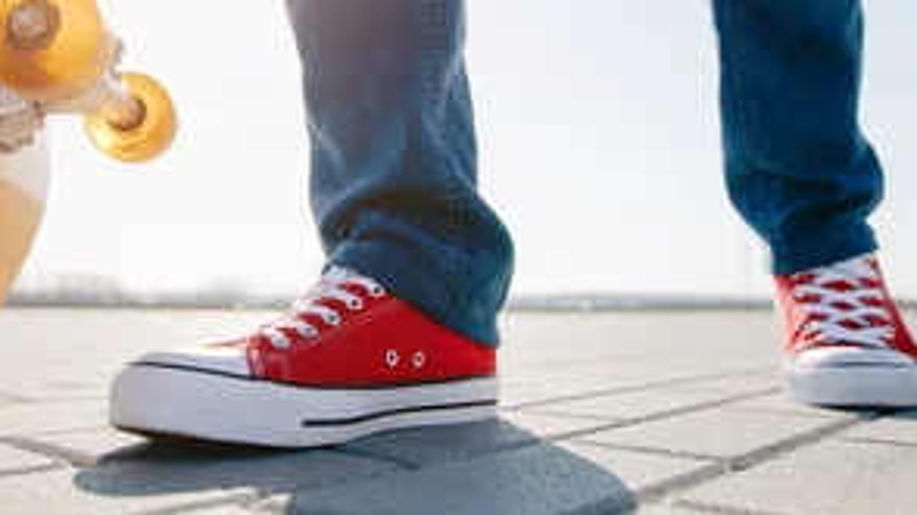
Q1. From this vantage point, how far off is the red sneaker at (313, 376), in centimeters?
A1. 74.6 centimetres.

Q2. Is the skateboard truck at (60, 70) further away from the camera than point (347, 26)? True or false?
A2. False.

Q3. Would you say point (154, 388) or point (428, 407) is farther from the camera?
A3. Point (428, 407).

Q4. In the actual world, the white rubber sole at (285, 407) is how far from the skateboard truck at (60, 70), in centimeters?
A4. 26.1 centimetres.

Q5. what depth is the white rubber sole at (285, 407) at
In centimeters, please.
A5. 71.9 centimetres.

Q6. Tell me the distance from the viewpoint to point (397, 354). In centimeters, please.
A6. 80.7 centimetres.

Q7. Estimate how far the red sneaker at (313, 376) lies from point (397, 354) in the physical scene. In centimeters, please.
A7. 8.5 centimetres.

